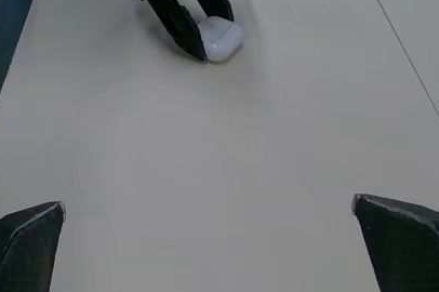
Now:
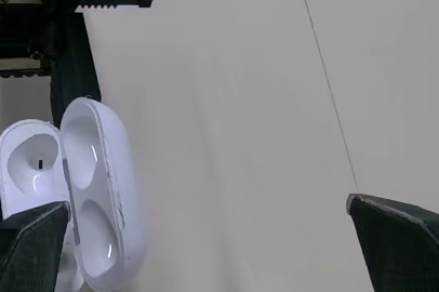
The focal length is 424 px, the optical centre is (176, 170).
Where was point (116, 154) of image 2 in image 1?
moved
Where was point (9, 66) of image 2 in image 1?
moved
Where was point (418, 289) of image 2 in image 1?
on the gripper
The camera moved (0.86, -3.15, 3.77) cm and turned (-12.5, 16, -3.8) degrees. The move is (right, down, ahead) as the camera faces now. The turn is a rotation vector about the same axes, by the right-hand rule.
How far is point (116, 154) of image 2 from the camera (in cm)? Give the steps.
Same point in image 1: it moved, so can't triangulate
Depth by eye ≈ 10.4 cm
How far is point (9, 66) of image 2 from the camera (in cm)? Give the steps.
Same point in image 1: it moved, so can't triangulate
Depth by eye ≈ 14.8 cm
